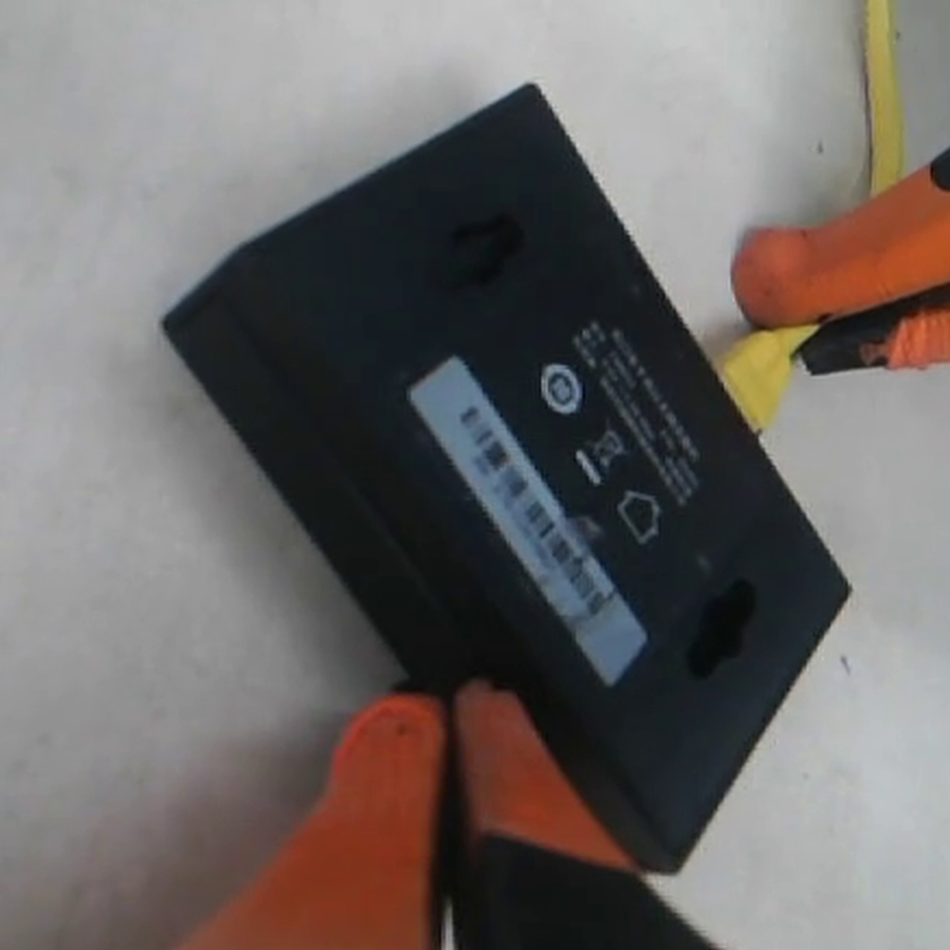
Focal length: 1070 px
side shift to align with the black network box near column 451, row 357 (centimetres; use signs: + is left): 0.1
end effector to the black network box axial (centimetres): 1.3
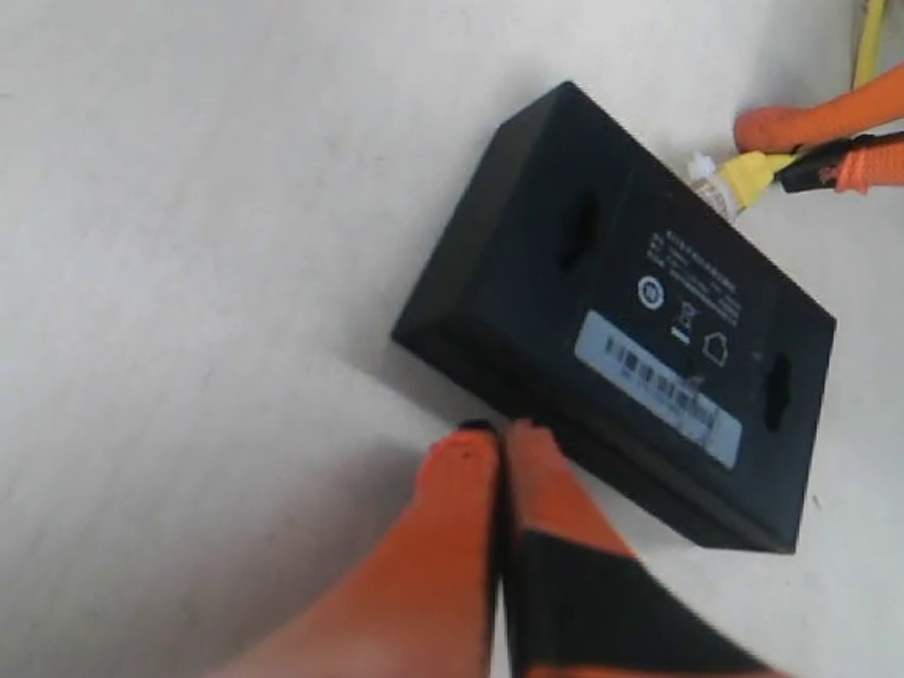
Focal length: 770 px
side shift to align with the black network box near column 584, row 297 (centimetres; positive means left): -1.3
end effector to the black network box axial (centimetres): 1.5
